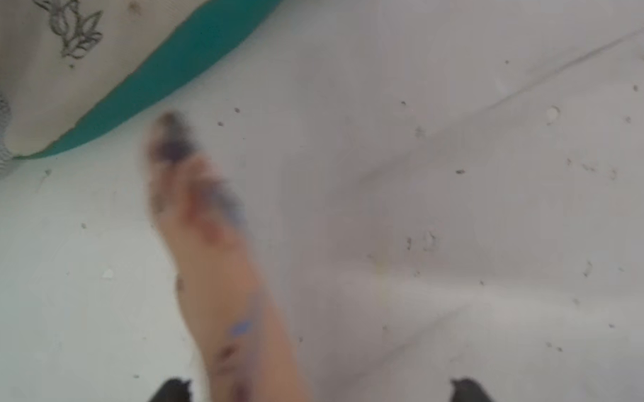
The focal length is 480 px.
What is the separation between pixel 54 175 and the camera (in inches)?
6.99

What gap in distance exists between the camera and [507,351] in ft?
0.504

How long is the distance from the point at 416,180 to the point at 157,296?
9.7 cm

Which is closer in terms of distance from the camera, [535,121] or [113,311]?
[535,121]

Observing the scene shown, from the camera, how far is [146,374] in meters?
0.174

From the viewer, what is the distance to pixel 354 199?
159mm

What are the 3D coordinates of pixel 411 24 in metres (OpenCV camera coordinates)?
(0.030, -0.056, 0.153)

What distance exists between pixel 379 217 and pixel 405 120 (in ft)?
0.102

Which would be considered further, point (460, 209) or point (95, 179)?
point (95, 179)

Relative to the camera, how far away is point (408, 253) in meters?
0.157

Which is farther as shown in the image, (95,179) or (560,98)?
(95,179)

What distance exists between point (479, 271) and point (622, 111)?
6.4cm

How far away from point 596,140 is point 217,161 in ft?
0.406

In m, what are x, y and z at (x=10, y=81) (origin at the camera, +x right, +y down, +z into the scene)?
(-0.108, -0.039, 0.162)

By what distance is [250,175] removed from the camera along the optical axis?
0.165m

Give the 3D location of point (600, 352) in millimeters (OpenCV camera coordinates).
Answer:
(84, 42, 150)

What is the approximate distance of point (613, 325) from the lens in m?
0.149

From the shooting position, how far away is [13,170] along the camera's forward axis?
180 millimetres

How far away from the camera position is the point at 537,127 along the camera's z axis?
0.149 meters

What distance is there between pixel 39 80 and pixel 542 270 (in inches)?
6.94

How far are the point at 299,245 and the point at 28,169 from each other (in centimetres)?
10.6
